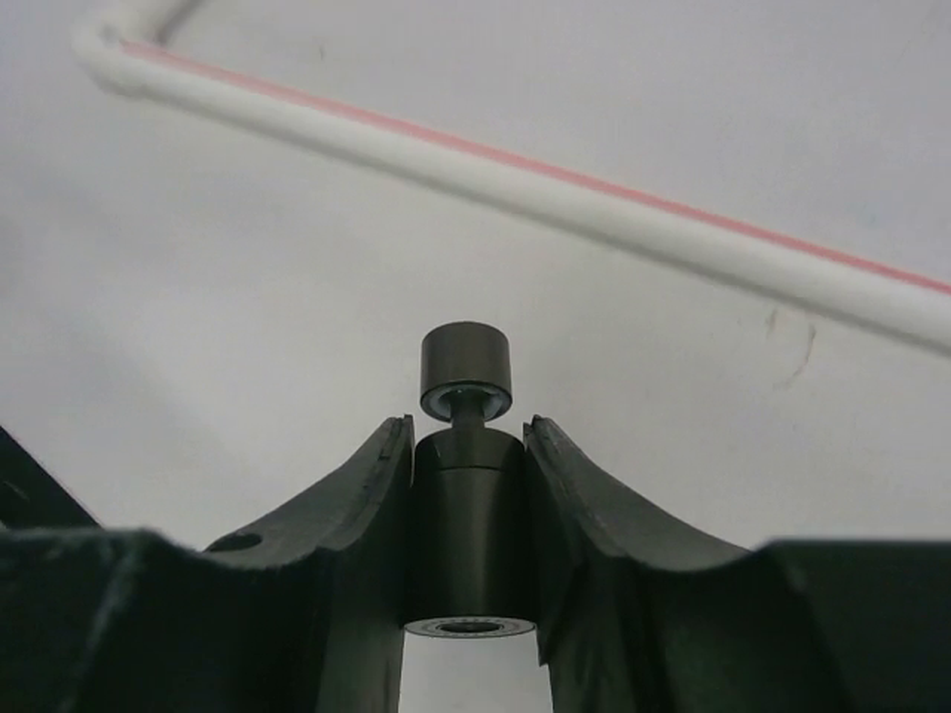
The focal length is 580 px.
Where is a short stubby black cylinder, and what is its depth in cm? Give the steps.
Location: (470, 590)
Opposite edges: (412, 531), (529, 535)
Span in pixels = √((529 − 412)² + (535 − 531)²) = 117 px
Actual span ≈ 2.5 cm
Distance from the camera = focal length × actual span / span in pixels = 580 × 2.5 / 117 = 12.4 cm
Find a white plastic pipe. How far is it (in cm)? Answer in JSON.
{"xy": [883, 297], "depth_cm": 22.9}
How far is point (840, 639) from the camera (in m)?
0.030
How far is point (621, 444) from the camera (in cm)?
22.7
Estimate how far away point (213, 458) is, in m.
0.248
